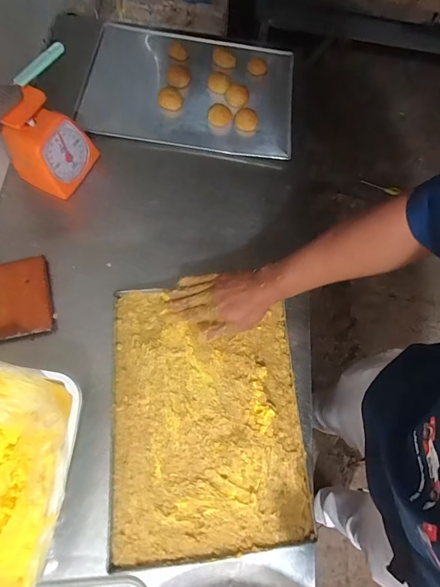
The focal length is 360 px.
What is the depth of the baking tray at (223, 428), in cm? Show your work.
Opposite edges: (161, 289), (161, 565)
Actual size ≈ 44.4 cm
Size in pixels = 565 − 289 = 276 px
Depth = focal length × actual size ÷ size in pixels = 360 × 44.4 ÷ 276 = 57.9 cm
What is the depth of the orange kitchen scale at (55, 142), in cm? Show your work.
Opposite edges: (7, 113), (81, 183)
Actual size ≈ 18.6 cm
Size in pixels = √((81 − 7)² + (183 − 113)²) = 102 px
Depth = focal length × actual size ÷ size in pixels = 360 × 18.6 ÷ 102 = 65.6 cm
